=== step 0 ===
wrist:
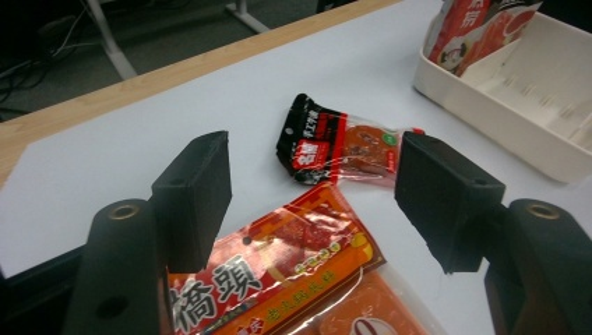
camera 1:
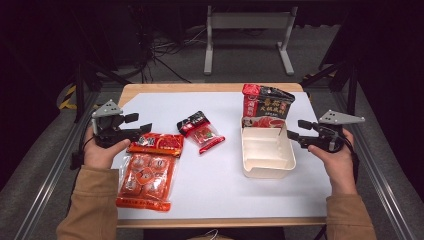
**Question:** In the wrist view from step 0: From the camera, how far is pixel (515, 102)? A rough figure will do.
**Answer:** 401mm

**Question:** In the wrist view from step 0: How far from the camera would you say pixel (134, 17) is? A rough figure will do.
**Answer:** 1794mm

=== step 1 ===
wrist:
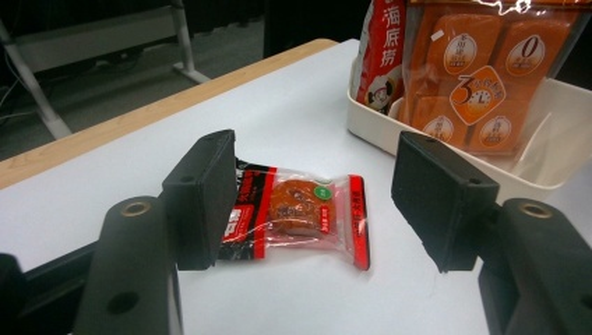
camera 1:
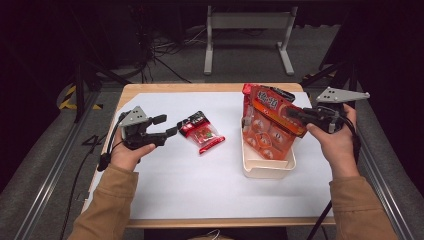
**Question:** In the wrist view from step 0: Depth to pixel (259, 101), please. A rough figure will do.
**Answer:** 374mm

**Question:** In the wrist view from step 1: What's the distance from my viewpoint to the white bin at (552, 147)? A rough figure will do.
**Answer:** 340mm

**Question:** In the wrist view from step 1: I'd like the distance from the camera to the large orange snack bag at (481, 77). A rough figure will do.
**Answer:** 297mm

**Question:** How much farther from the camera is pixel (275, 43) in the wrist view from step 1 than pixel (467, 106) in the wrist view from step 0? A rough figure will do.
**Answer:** 1171mm

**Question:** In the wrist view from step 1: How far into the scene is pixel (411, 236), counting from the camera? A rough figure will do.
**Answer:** 273mm

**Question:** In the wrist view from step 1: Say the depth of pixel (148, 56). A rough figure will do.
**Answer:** 2048mm

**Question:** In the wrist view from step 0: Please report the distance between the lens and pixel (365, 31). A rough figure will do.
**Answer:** 502mm

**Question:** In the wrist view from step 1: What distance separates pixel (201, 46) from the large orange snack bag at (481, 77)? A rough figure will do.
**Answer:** 2229mm

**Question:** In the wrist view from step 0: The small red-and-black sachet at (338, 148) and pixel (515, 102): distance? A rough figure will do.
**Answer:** 277mm

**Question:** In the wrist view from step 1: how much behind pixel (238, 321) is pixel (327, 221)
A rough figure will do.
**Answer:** 43mm

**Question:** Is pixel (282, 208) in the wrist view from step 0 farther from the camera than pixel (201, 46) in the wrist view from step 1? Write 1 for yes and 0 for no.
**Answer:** 0

